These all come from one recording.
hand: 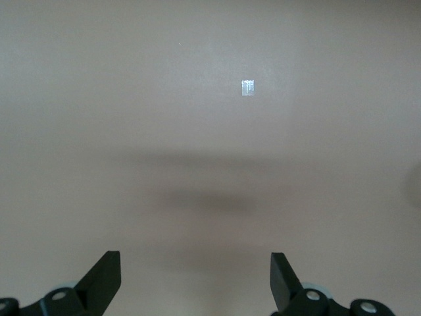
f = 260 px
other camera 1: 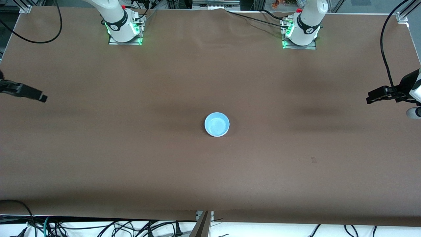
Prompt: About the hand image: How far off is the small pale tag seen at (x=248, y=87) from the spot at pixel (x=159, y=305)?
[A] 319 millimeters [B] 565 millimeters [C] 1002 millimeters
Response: B

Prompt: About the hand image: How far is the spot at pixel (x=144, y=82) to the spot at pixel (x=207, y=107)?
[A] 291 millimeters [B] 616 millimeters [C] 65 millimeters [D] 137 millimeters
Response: D

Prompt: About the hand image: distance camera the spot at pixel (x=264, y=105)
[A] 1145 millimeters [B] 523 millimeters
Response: B

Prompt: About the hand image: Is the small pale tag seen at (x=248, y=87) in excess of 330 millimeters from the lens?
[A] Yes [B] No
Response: A

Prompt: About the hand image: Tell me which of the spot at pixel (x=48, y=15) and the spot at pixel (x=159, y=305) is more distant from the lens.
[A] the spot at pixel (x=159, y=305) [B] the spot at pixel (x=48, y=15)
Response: A

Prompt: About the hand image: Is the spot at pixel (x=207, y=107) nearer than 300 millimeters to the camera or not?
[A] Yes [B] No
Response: B

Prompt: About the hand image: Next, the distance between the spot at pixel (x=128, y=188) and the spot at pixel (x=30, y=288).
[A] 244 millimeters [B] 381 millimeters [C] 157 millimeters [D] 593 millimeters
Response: B

